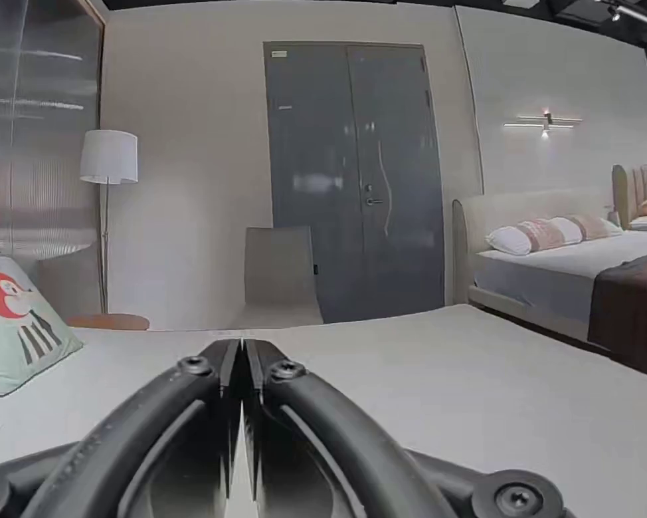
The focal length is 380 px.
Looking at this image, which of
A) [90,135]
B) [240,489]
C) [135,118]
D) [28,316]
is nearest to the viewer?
[240,489]

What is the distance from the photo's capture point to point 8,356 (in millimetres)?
709

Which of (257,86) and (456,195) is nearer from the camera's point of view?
(257,86)

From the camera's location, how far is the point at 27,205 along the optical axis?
154.5 cm

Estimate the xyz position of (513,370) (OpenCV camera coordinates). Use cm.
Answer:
(48.5, 29.6, 88.5)

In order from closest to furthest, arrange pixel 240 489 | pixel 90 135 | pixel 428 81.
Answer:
pixel 240 489 → pixel 90 135 → pixel 428 81

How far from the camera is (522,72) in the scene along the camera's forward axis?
3.223 meters

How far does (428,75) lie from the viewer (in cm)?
304.1

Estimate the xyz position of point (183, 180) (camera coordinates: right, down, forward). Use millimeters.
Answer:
(-1054, -580, 2674)

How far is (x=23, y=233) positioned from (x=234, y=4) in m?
2.456

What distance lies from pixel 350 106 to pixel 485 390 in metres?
2.613

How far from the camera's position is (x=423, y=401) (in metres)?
0.802

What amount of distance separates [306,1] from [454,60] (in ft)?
4.812

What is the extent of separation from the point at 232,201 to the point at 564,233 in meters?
2.741

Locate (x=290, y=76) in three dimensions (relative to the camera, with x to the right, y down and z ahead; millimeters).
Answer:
(-232, -1459, 2781)

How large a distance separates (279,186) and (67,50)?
1.885 m

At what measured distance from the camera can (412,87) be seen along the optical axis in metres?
3.018

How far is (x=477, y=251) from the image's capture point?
301.0 cm

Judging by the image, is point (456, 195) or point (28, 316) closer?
point (28, 316)

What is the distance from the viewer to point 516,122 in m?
3.243

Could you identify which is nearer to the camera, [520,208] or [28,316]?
[28,316]

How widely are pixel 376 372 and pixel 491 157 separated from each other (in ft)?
9.497

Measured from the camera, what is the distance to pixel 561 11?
320.0 centimetres
